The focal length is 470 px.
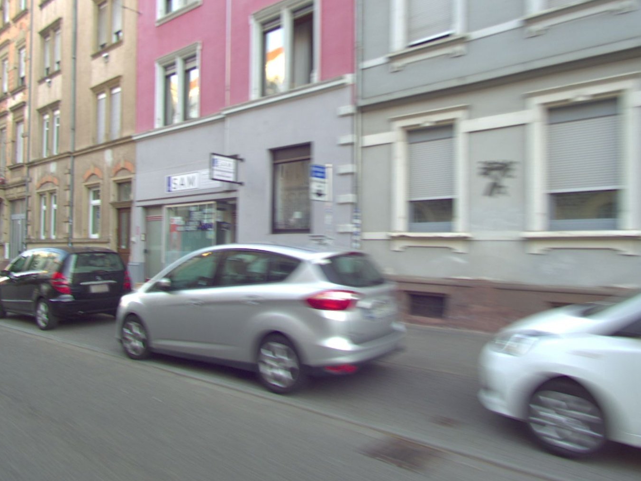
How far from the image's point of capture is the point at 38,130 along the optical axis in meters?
20.4

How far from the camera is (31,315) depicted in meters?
9.44

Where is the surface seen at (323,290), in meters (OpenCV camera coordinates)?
(0.03, 0.50, 4.84)

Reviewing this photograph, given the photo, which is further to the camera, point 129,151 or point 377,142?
point 129,151

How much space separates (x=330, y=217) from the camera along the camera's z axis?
33.1 feet

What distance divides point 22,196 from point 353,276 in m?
22.0

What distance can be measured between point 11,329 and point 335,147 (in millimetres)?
7553

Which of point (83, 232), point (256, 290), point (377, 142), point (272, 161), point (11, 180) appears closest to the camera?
point (256, 290)

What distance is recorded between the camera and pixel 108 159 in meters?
16.8

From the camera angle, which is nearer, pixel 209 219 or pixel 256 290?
pixel 256 290

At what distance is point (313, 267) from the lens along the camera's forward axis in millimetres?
4985

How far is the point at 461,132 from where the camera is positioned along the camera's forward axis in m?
8.73

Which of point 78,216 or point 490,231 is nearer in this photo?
point 490,231

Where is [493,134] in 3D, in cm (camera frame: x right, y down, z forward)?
(304, -181, 837)

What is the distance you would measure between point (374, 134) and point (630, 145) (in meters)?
4.53

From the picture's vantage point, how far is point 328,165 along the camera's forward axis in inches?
403

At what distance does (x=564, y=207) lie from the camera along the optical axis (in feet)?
26.8

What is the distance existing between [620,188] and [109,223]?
15.3 meters

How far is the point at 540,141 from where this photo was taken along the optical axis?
7.90m

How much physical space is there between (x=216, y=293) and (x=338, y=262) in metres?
1.53

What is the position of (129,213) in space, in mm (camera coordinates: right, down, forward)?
(-6726, -917, 16505)

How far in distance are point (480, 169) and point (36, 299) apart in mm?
8688

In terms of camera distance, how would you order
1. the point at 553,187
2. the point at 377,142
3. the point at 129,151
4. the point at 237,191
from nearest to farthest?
the point at 553,187 < the point at 377,142 < the point at 237,191 < the point at 129,151
